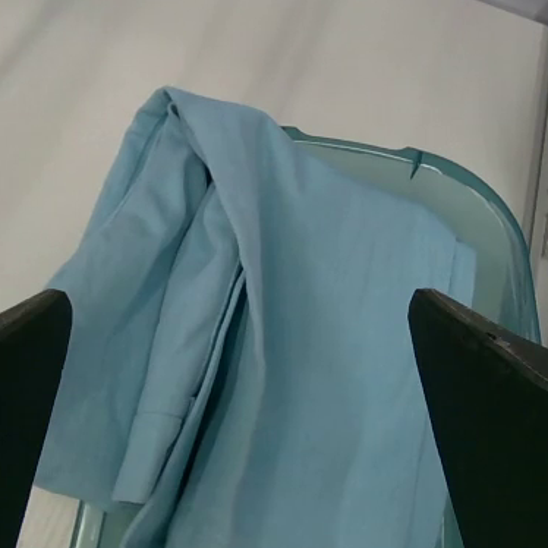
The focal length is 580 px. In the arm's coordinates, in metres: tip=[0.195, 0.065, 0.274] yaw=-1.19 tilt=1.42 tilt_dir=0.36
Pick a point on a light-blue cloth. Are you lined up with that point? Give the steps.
Light-blue cloth: at (254, 336)
Where the gripper would land if lowered straight down: (209, 430)
Error right in the image ≈ 0.020 m
Error up in the image ≈ 0.041 m
Image right, in the arm's axes = (cos(yaw), sin(yaw)) = (cos(-1.19), sin(-1.19)) = (0.372, -0.928)
Image up, in the arm's axes = (-sin(yaw), cos(yaw)) = (0.928, 0.372)
Move = error right · image right + error up · image up = 0.020 · (0.372, -0.928) + 0.041 · (0.928, 0.372) = (0.045, -0.003) m
Goal = tip + move = (0.195, 0.065) + (0.045, -0.003) = (0.240, 0.062) m
Distance to move = √(0.045² + (-0.003)²) = 0.045 m
Lined up (within 0.02 m)? 0.045 ≥ 0.02, so no
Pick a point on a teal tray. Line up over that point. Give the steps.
Teal tray: at (487, 211)
Where the gripper would land if lowered straight down: (209, 430)
Error right in the image ≈ 0.192 m
Error up in the image ≈ 0.157 m
Image right, in the arm's axes = (cos(yaw), sin(yaw)) = (cos(-1.19), sin(-1.19)) = (0.372, -0.928)
Image up, in the arm's axes = (-sin(yaw), cos(yaw)) = (0.928, 0.372)
Move = error right · image right + error up · image up = 0.192 · (0.372, -0.928) + 0.157 · (0.928, 0.372) = (0.217, -0.120) m
Goal = tip + move = (0.195, 0.065) + (0.217, -0.120) = (0.412, -0.055) m
Distance to move = √(0.217² + (-0.120)²) = 0.248 m
Lined up before the move (within 0.02 m)? 0.248 ≥ 0.02, so no
